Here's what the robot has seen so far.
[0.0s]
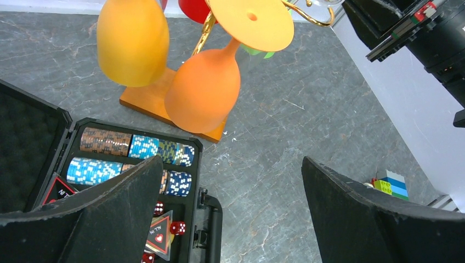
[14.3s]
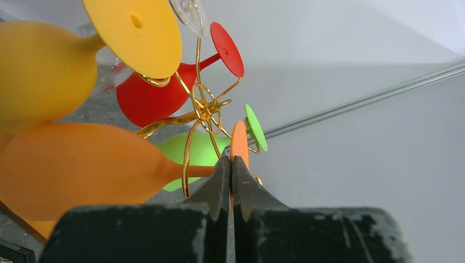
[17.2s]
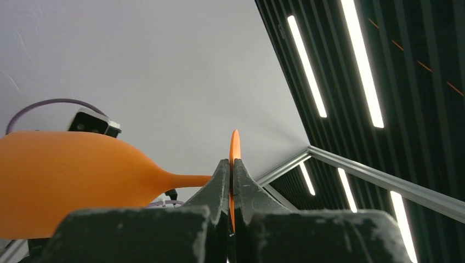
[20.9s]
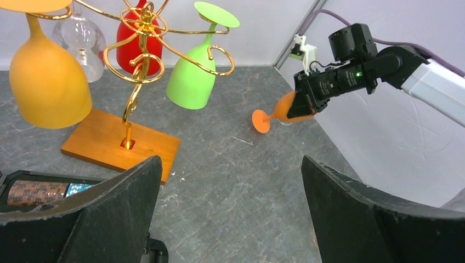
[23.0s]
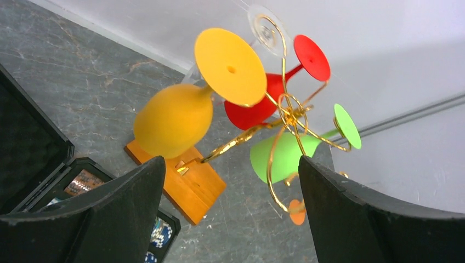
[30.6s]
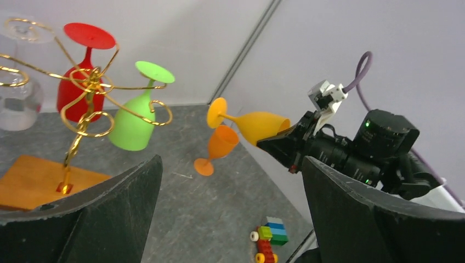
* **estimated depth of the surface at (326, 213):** 11.0cm
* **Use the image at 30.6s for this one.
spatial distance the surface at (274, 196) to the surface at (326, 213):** 83.8cm
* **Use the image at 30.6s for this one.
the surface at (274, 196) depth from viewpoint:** 91.4cm
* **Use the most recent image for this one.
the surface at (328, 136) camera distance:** 38.6cm
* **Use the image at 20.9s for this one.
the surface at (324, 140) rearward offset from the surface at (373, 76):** 44.2cm
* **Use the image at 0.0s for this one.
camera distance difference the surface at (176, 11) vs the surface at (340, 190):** 53.9cm
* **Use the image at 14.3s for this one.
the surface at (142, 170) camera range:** 17.1cm
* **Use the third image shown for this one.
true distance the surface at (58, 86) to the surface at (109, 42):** 19.2cm
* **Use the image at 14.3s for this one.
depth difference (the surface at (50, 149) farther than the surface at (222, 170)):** 5.0cm
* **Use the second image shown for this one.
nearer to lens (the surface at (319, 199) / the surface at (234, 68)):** the surface at (234, 68)
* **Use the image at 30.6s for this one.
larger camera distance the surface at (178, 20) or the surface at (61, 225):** the surface at (178, 20)
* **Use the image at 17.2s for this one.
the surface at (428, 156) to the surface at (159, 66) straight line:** 202.8cm
